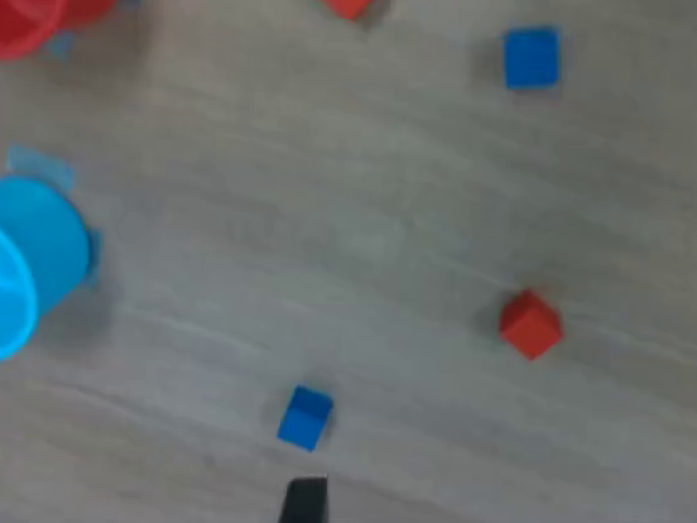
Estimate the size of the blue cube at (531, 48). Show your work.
Real size ≈ 2.9 cm
Edges: (531, 28), (531, 87)
Size in pixels = 87 - 28 = 59 px
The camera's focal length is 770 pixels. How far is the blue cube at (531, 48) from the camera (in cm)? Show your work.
Depth = focal length * real size / size in pixels = 770 * 2.9 / 59 = 37.8 cm
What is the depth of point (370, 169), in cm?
44.1
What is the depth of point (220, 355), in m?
0.504
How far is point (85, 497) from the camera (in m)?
0.569
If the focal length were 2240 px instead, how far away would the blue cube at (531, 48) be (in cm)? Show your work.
Depth = focal length * real size / size in pixels = 2240 * 2.9 / 59 = 110.1 cm
